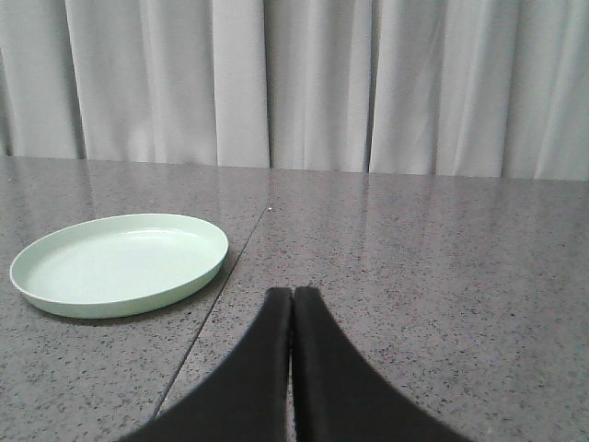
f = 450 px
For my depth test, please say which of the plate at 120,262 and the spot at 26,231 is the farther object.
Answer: spot at 26,231
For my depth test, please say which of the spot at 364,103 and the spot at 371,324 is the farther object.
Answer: spot at 364,103
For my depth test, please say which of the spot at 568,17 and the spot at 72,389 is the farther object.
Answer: spot at 568,17
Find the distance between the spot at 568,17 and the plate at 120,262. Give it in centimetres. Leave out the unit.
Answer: 70.3
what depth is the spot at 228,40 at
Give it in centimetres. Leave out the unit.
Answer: 71.3
